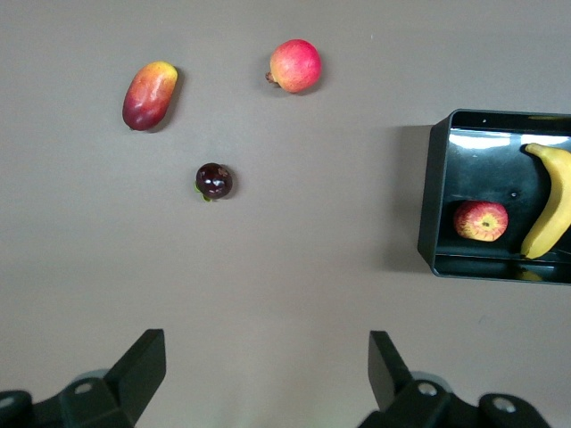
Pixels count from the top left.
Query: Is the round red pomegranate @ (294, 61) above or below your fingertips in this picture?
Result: above
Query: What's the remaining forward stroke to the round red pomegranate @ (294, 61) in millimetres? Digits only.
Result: 365
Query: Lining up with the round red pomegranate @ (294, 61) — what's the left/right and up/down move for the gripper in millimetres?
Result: right 19; up 260
